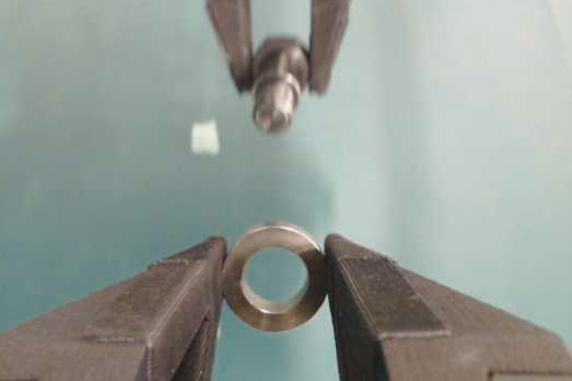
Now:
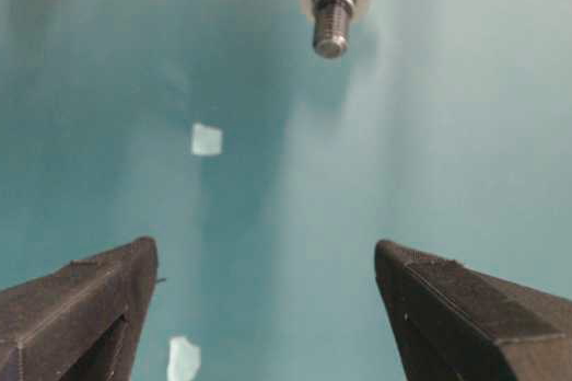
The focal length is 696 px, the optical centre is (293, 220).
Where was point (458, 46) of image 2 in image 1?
[459, 181]
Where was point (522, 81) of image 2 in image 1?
[533, 208]
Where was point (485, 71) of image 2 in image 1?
[491, 203]
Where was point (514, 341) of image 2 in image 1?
on the gripper
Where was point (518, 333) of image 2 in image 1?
on the gripper
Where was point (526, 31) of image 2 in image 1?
[527, 157]
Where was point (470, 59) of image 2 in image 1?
[474, 192]
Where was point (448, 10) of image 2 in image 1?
[443, 146]
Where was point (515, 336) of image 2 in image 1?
on the gripper
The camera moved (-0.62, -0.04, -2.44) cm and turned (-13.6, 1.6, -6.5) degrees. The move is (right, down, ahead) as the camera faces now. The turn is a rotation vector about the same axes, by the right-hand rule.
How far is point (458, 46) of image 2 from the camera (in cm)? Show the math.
Same point in image 1: (459, 181)
Lens distortion: small
Without the rotation = (459, 181) rotated by (13.6, -1.6, 6.5) degrees = (458, 30)
Disparity in y = 30 − 46 = -16 px
Pixels from centre = 30 − 220 = -190 px
Depth = (focal length × move down − pixels from centre × move ahead) / disparity = (696 × (-0.04) − (-190) × (-2.44)) / (-16) = (-27.84 − 463.6) / (-16) = -491.44 / (-16) = 30.7 cm
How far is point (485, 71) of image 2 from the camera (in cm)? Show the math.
Same point in image 1: (491, 203)
Lens distortion: small
Without the rotation = (491, 203) rotated by (13.6, -1.6, 6.5) degrees = (486, 57)
Disparity in y = 57 − 71 = -14 px
Pixels from centre = 57 − 220 = -163 px
Depth = (focal length × move down − pixels from centre × move ahead) / disparity = (696 × (-0.04) − (-163) × (-2.44)) / (-14) = (-27.84 − 397.72) / (-14) = -425.56 / (-14) = 30.4 cm
